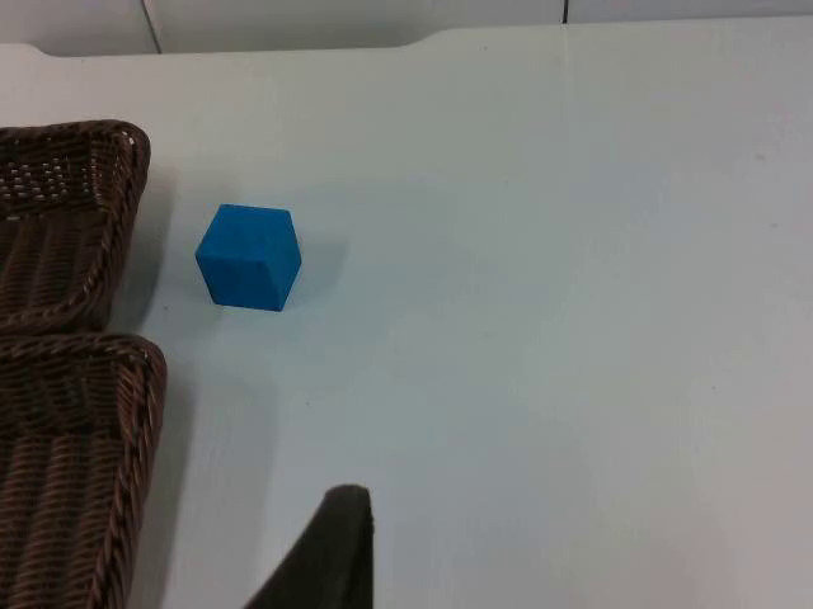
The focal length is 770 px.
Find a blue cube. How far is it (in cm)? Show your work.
Pixel: (249, 256)
Endpoints: (242, 307), (254, 207)
Size in pixels = sqrt((254 - 242)^2 + (307 - 207)^2) = 101 px
Real size ≈ 6.8 cm
Depth = focal length * real size / size in pixels = 770 * 6.8 / 101 = 51.8 cm
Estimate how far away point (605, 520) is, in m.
0.410
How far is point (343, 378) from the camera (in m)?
0.481
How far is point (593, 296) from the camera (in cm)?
51.1
